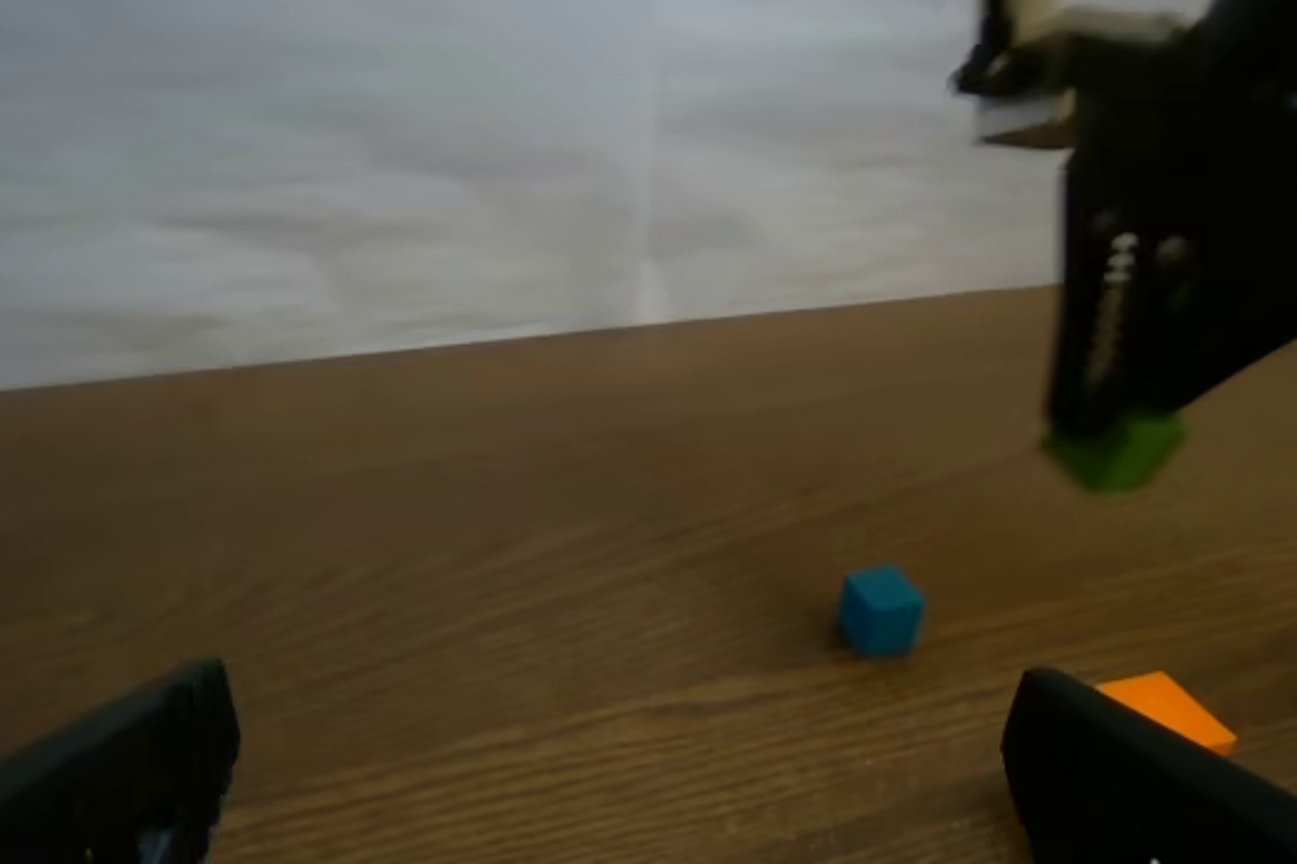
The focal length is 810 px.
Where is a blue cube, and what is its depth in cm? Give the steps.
Position in the image: (879, 607)
Opposite edges: (881, 568), (881, 654)
Size in pixels = 654 - 568 = 86 px
Actual size ≈ 3.8 cm
Distance = focal length * actual size / size in pixels = 810 * 3.8 / 86 = 35.8 cm
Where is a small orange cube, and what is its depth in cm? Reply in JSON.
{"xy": [1164, 691], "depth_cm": 25.3}
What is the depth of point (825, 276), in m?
0.729
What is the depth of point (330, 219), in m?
0.574
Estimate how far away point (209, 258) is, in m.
0.562
